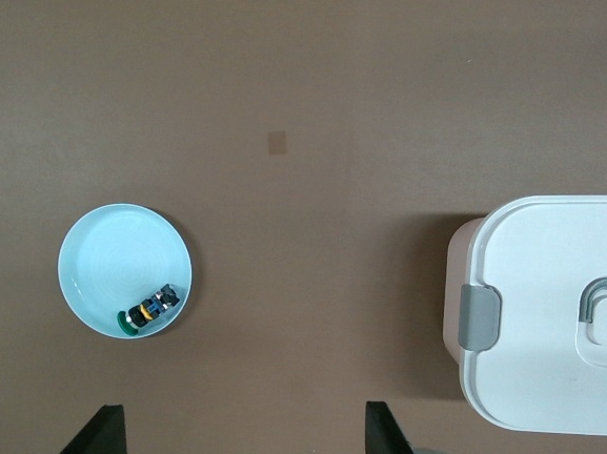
<question>relative position of the light-blue plate at (121, 251) wrt fingertips in gripper coords
(Unit: m)</question>
<answer>left 0.20 meters / up 0.03 meters / forward 0.40 meters</answer>
